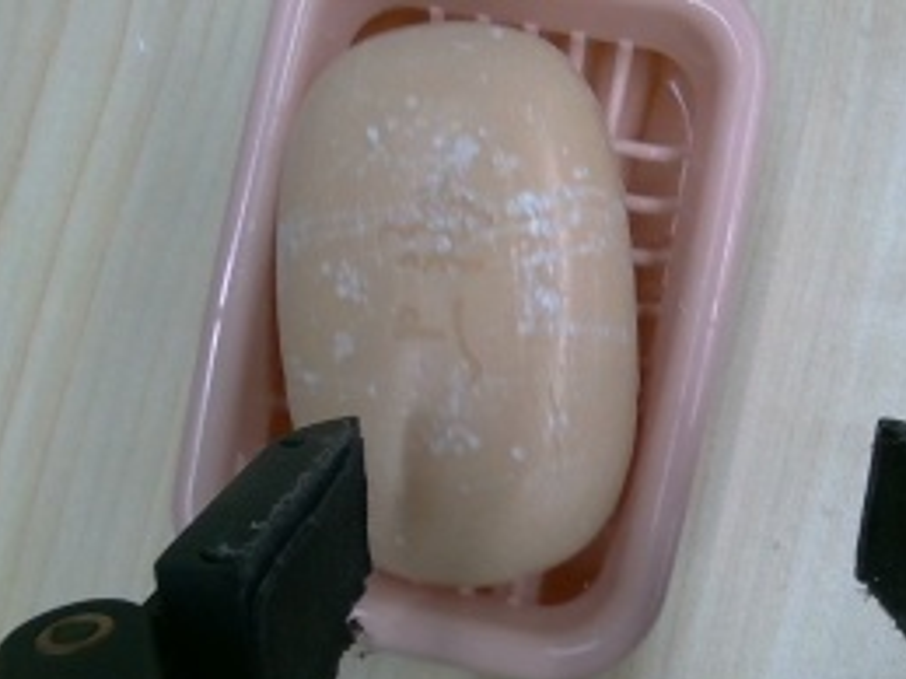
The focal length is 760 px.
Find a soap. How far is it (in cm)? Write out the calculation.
Location: (456, 299)
Endpoints: (277, 314), (634, 296)
Span in pixels = √((634 - 277)² + (314 - 296)²) = 357 px
Real span ≈ 5.6 cm
Depth = focal length · real span / span in pixels = 760 · 5.6 / 357 = 11.9 cm
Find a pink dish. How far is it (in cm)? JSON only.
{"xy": [718, 334], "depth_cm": 12.4}
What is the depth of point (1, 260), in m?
0.163
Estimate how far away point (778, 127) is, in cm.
15.5
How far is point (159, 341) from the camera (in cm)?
16.1
